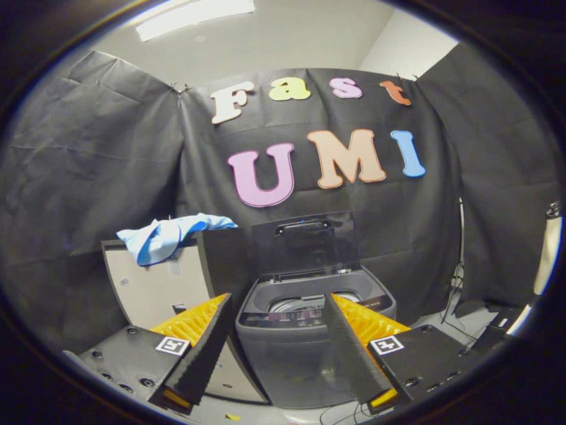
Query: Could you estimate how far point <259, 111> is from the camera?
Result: 84.1 centimetres.
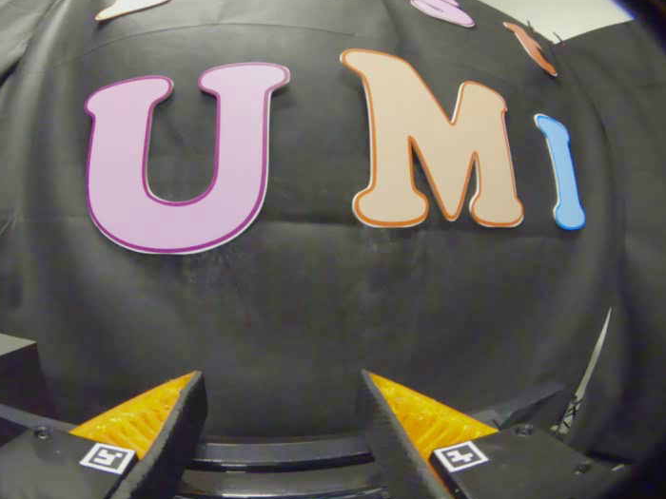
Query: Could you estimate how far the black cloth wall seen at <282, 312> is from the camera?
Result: 37.7 centimetres.
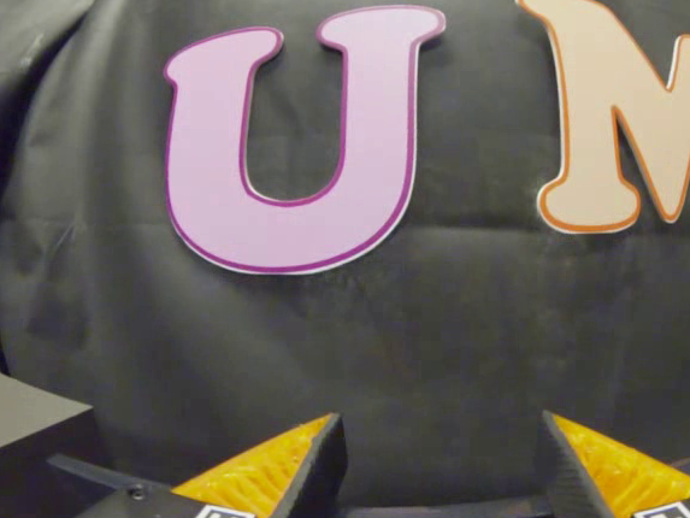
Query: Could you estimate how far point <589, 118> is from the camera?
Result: 29.7 centimetres.
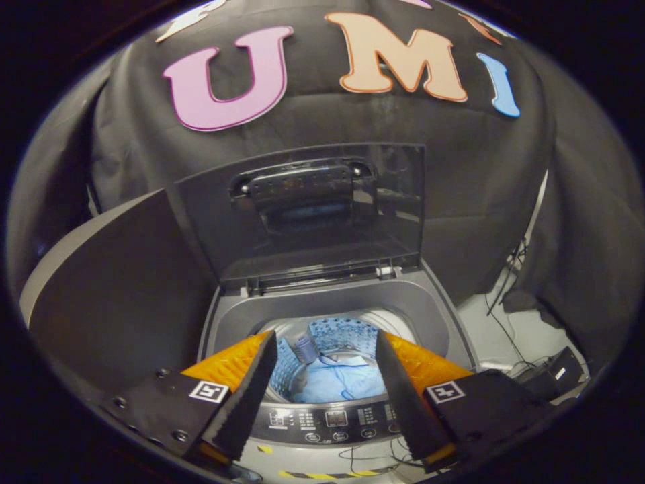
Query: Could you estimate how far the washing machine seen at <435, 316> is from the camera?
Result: 27.6 centimetres.
